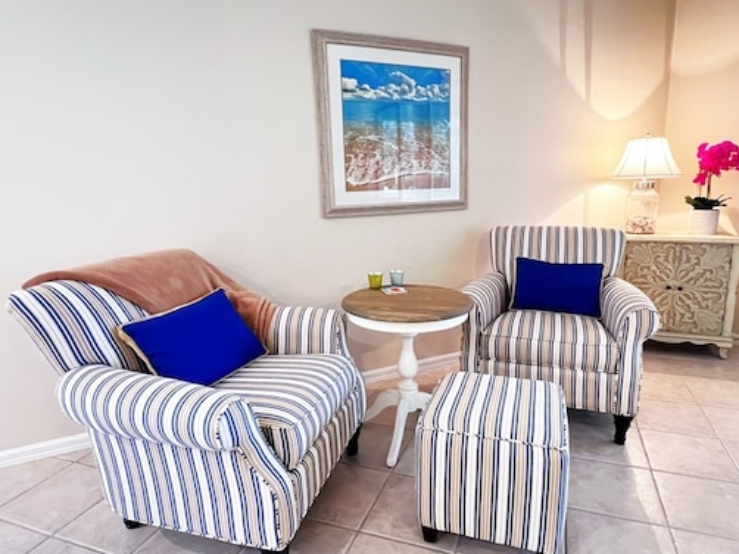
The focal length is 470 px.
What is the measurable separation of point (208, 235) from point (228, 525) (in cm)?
130

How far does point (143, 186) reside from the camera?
2.15 m

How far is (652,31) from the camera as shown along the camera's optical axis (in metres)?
3.07

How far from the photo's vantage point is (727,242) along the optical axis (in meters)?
2.68

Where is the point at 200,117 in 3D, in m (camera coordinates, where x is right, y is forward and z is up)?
(-0.75, 2.18, 0.72)

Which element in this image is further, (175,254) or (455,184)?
(455,184)

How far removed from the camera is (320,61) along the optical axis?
230 cm

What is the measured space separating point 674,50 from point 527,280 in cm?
217

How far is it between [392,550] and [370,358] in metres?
1.27

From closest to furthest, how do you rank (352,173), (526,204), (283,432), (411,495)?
(283,432)
(411,495)
(352,173)
(526,204)

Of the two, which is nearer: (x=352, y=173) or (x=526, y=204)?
(x=352, y=173)

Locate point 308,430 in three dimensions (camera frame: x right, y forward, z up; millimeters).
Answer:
(-184, 1472, -473)

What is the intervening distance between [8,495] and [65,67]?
1.71 m

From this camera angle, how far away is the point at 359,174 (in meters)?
2.49

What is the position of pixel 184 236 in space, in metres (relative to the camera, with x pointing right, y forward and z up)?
(-0.84, 2.24, 0.19)

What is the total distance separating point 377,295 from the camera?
7.06 ft

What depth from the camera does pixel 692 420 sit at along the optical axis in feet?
7.15

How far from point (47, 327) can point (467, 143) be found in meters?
2.16

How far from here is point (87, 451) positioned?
7.45 ft

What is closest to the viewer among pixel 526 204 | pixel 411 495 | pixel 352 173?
pixel 411 495

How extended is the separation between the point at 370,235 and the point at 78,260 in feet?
4.41

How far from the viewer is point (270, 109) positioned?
2280 millimetres
